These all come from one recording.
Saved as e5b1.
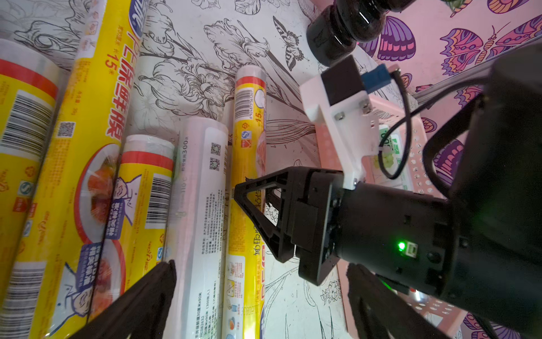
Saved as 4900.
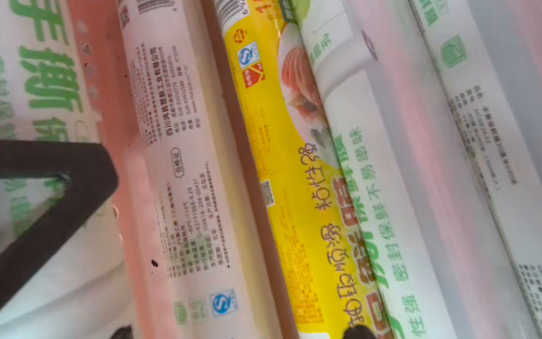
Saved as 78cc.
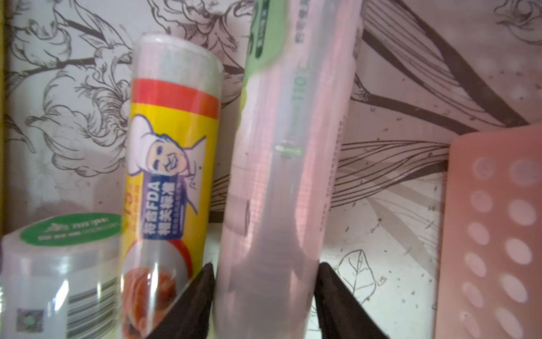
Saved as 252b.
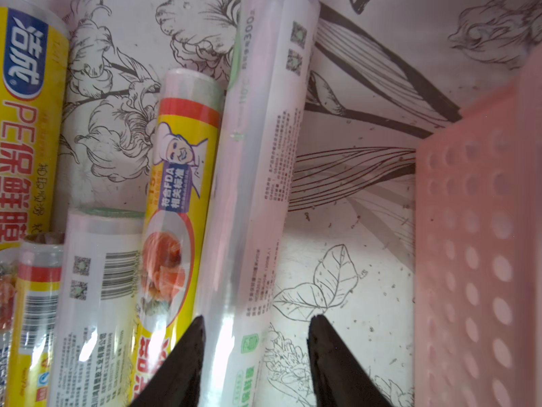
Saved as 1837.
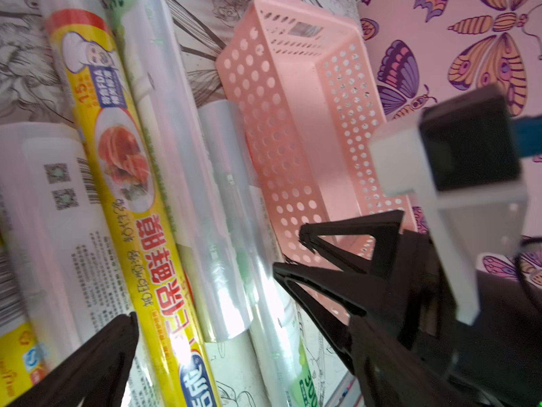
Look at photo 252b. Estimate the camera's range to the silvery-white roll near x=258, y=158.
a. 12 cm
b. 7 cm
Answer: a
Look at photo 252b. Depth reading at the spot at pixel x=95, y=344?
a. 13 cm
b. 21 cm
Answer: a
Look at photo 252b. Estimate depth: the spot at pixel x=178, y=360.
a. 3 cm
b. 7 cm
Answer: b
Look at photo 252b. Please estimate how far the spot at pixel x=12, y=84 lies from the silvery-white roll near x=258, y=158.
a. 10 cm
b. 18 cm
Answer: b
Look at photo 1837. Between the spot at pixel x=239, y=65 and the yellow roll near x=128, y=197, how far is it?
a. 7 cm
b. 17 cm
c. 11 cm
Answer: b
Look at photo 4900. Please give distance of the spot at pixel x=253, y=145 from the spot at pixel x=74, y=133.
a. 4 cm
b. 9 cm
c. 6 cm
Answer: b
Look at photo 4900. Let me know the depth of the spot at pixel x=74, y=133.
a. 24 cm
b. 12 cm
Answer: b
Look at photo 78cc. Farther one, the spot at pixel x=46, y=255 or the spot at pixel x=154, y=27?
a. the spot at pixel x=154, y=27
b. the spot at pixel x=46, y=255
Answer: a
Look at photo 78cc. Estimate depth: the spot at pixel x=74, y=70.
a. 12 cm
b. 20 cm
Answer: a
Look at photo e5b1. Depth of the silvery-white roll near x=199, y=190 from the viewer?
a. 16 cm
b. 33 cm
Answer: a
